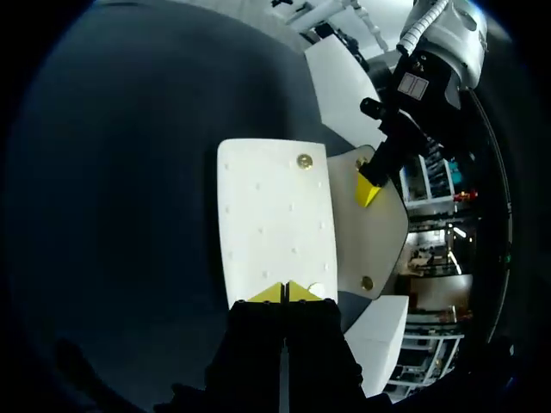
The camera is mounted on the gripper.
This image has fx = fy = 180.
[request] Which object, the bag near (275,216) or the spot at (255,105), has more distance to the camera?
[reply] the spot at (255,105)
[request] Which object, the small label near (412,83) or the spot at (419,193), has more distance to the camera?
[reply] the spot at (419,193)
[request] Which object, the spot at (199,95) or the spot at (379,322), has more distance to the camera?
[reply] the spot at (379,322)
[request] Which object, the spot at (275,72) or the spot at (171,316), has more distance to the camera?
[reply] the spot at (275,72)
